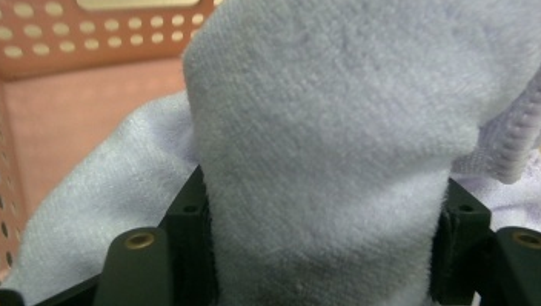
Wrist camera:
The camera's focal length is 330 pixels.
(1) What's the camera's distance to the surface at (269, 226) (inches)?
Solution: About 3in.
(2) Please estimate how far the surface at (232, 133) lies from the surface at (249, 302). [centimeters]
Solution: About 4cm.
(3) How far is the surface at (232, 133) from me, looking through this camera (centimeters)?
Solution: About 7cm.
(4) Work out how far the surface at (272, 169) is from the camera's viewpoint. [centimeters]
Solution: About 6cm.
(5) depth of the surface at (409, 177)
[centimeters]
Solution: About 6cm.
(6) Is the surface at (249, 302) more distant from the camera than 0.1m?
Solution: No.
